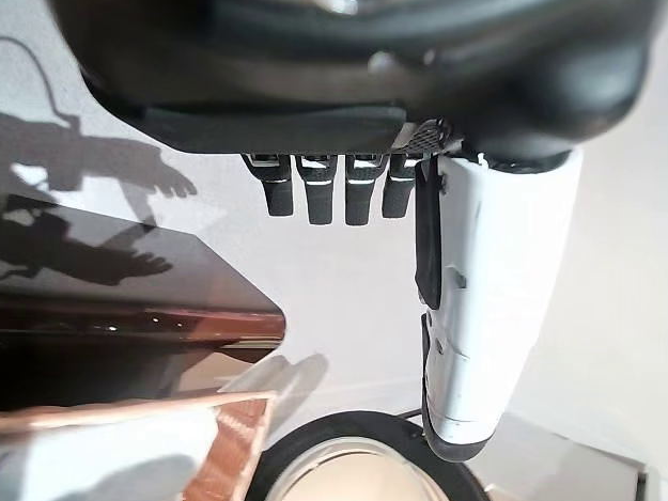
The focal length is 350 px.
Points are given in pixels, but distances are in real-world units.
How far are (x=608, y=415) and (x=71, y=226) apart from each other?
1509mm

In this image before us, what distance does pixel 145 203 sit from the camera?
0.60m

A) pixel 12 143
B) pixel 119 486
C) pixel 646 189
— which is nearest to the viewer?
pixel 119 486

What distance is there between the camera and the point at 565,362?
3.866 feet

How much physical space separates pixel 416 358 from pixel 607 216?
0.76 meters

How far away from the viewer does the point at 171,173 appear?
620mm

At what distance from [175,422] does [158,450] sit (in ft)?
0.08

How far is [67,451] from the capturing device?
0.26 meters

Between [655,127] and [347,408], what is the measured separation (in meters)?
1.18

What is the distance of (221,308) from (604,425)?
53.27 inches

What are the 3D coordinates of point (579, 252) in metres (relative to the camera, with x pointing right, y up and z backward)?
(0.808, -0.007, -1.100)

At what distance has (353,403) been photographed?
105.5 cm

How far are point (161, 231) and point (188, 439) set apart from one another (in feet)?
1.26

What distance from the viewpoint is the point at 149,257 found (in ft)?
1.47

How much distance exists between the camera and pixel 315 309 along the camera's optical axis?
895mm

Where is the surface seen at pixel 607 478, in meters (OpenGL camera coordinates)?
(0.806, -0.671, -0.983)

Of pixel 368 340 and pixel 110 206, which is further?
pixel 368 340

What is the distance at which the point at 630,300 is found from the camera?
1006mm

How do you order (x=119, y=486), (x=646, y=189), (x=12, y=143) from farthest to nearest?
(x=646, y=189) > (x=12, y=143) > (x=119, y=486)

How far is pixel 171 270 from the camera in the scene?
434 mm

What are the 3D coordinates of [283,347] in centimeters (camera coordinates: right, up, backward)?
(-12.3, -24.0, -85.1)

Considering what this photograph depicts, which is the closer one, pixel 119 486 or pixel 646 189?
pixel 119 486

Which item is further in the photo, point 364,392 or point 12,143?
point 364,392
